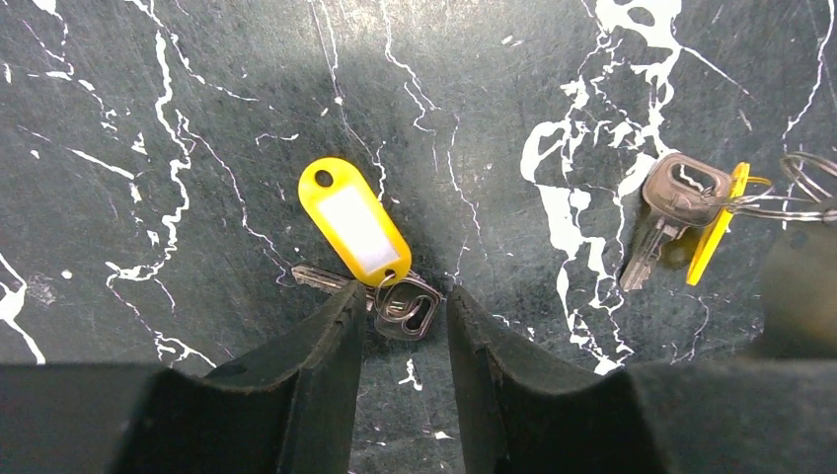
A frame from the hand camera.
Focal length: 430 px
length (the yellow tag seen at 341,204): 2 inches
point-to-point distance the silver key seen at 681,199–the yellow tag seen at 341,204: 4 inches
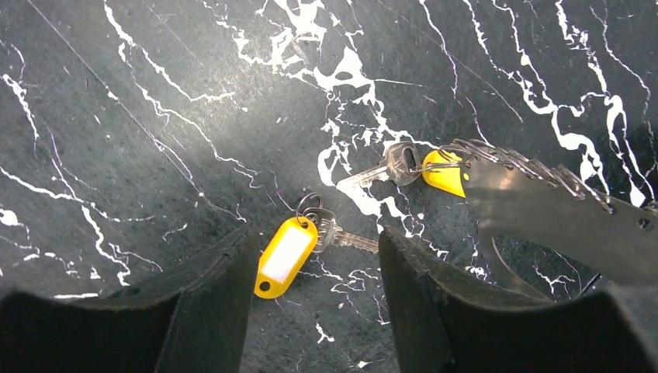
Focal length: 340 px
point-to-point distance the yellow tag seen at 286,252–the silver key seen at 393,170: 3 inches
